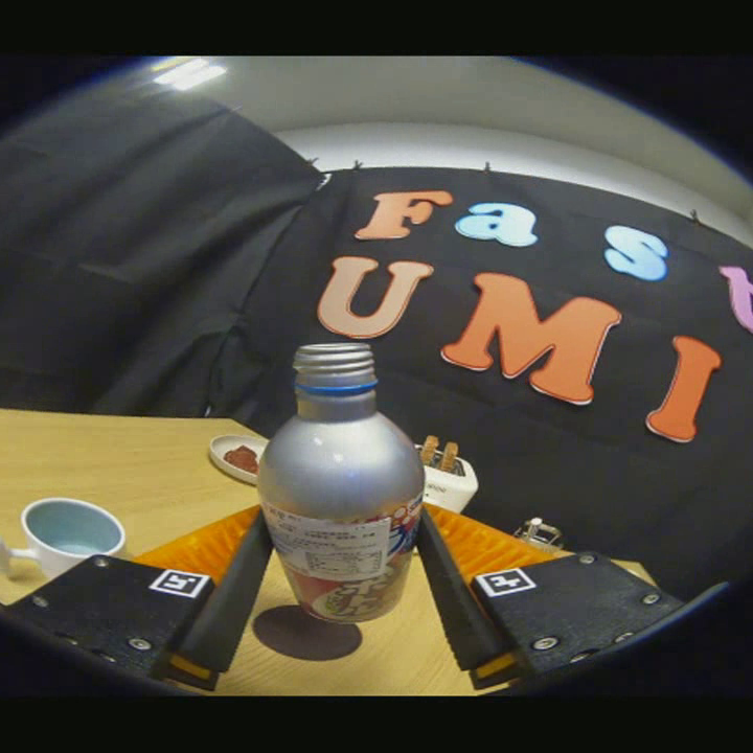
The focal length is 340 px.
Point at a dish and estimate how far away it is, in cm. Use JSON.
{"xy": [226, 442], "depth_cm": 64.2}
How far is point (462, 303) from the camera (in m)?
0.751
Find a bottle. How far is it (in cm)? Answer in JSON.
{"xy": [342, 469], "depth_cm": 10.5}
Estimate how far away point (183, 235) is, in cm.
68.8
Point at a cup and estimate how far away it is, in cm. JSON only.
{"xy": [72, 529], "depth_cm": 17.8}
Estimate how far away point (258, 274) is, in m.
0.937
